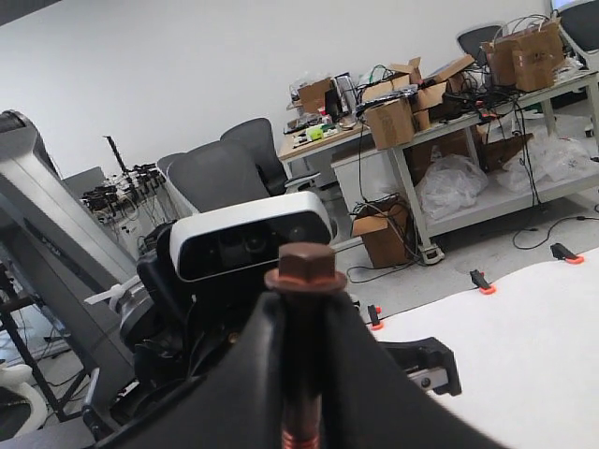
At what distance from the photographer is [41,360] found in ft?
9.49

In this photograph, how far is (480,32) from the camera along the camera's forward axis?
3356 mm

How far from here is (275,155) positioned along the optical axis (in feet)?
10.87

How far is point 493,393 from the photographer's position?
18.72 inches

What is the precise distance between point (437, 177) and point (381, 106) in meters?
0.63

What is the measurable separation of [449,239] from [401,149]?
2.004ft

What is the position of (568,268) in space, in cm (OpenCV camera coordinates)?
(36.2, 8.9, 63.3)

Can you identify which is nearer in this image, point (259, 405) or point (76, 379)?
point (259, 405)

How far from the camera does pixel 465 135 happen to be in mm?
2479

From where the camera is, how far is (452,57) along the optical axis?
347.7cm

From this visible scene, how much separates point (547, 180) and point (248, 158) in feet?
4.99

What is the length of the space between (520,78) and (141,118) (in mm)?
2815

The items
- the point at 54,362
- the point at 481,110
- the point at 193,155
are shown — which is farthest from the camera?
the point at 54,362

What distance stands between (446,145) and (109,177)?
8.944 feet

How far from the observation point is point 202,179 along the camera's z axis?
90.85 inches

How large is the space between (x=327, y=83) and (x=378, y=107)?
4.999 ft

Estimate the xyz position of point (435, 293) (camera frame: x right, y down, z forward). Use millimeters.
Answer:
(570, 387, 1995)

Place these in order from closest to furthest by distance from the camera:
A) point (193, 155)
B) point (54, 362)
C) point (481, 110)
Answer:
point (481, 110) < point (193, 155) < point (54, 362)

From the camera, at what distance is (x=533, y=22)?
6.925ft

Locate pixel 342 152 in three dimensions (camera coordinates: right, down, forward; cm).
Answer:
(23.3, -32.1, 283.9)

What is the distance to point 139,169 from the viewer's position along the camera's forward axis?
149.30 inches

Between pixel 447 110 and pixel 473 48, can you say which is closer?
pixel 447 110

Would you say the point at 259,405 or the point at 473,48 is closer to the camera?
the point at 259,405
